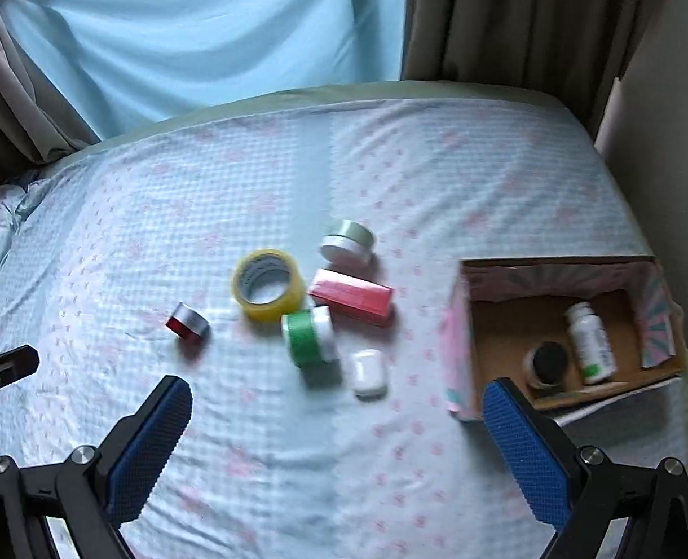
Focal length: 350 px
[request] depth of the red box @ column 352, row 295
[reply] 0.465 meters from the camera.
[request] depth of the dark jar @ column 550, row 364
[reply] 0.377 meters from the camera.
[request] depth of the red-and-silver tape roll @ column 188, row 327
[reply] 0.465 meters from the camera.
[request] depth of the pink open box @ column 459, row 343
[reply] 0.383 meters from the camera.
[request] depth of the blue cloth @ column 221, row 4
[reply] 0.687 meters from the camera.
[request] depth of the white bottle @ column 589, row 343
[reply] 0.378 meters from the camera.
